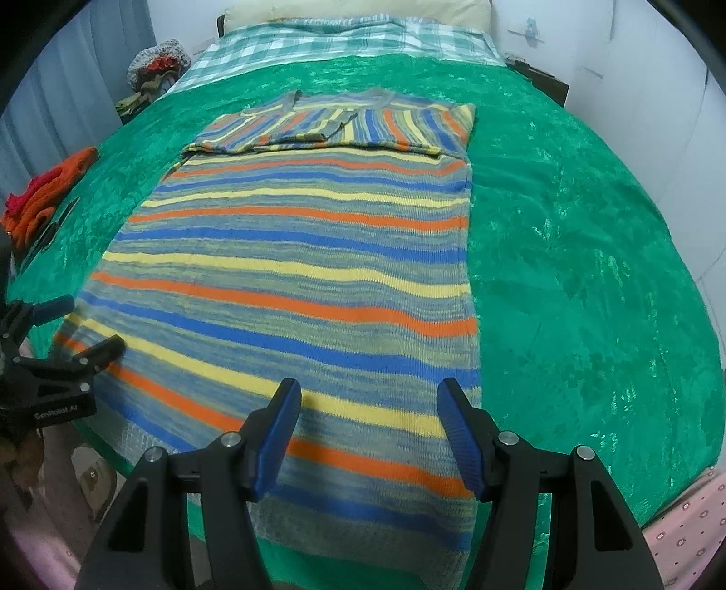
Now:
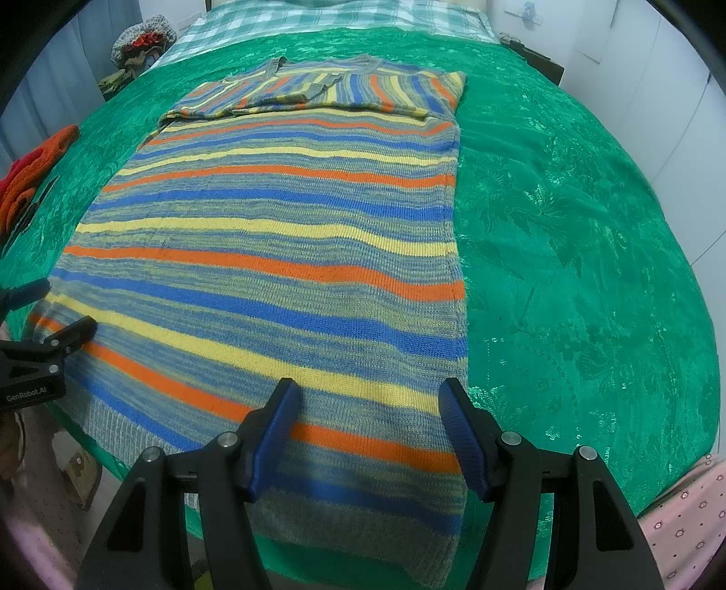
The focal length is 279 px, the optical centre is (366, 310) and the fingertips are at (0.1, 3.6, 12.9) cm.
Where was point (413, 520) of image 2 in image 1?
[429, 536]
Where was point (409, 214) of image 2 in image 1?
[426, 257]
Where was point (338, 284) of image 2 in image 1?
[364, 324]
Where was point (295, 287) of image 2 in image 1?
[324, 326]
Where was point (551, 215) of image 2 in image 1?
[558, 249]
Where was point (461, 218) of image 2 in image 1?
[474, 259]
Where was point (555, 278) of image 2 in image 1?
[561, 311]
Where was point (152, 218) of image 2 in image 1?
[182, 253]
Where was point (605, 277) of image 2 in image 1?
[609, 306]
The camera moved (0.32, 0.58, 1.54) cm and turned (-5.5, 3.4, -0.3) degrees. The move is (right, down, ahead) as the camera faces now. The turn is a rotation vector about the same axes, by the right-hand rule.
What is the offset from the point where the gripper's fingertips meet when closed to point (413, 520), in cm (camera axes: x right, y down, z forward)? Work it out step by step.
In image 1: (429, 536)
Lens distortion: too large to triangulate
Estimated depth ≈ 9.0 cm
Right of the camera ≈ 2.0 cm
Down from the camera ≈ 8.8 cm
From the fingertips = (right, down, depth) − fingertips = (2.0, 8.8, 9.0) − (0.1, 3.6, 12.9) = (1.9, 5.2, -3.9) cm
Would closing now pinch that exact spot? no
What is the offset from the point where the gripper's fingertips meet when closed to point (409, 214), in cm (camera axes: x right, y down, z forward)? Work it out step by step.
In image 1: (426, 257)
Lens distortion: too large to triangulate
Estimated depth ≈ 15.5 cm
Right of the camera ≈ 2.5 cm
Down from the camera ≈ -5.6 cm
From the fingertips = (right, down, depth) − fingertips = (2.5, -5.6, 15.5) − (0.1, 3.6, 12.9) = (2.4, -9.2, 2.6) cm
Would closing now pinch that exact spot? no
